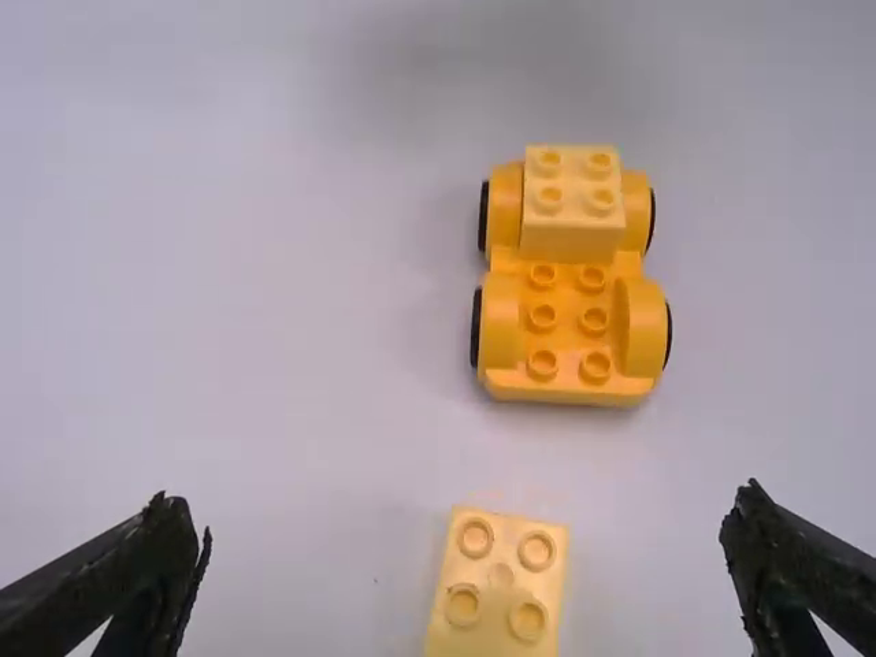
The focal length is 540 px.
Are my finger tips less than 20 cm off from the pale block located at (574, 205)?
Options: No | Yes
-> Yes
